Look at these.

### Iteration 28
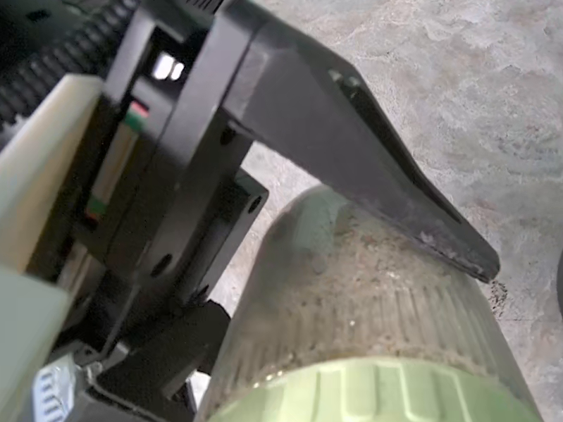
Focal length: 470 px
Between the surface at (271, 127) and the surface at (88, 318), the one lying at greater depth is the surface at (88, 318).
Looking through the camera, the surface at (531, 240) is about 15.7 inches away.

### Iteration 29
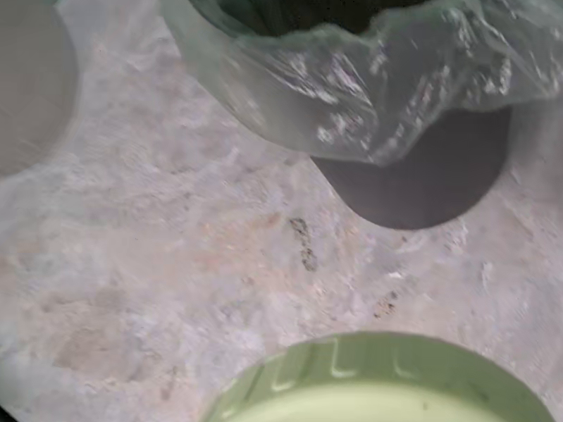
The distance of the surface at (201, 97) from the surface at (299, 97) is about 14.8 inches.
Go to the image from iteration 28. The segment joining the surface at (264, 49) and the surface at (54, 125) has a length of 1.7 inches.
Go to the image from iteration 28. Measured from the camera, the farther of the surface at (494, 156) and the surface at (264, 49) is the surface at (494, 156).
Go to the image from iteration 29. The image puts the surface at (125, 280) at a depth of 20.4 inches.
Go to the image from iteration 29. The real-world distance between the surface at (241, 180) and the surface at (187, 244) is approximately 3.2 inches.
